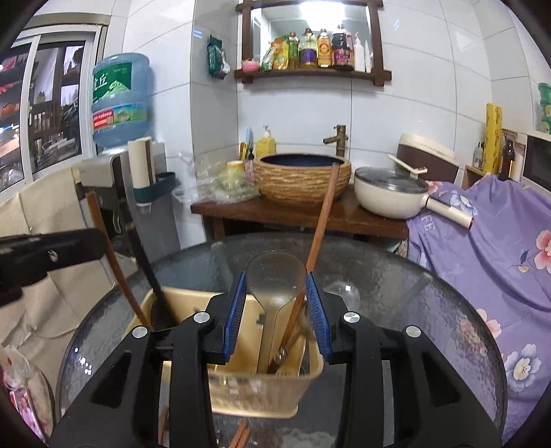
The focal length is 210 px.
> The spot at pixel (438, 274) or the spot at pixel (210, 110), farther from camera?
spot at pixel (210, 110)
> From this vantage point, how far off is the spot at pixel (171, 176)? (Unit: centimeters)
74.0
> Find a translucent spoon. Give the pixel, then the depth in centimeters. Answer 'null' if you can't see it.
(275, 280), 12.1 cm
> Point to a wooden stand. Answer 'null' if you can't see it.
(292, 214)
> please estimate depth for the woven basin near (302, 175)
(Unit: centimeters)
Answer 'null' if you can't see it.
64.9
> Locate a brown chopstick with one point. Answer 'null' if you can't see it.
(321, 227)
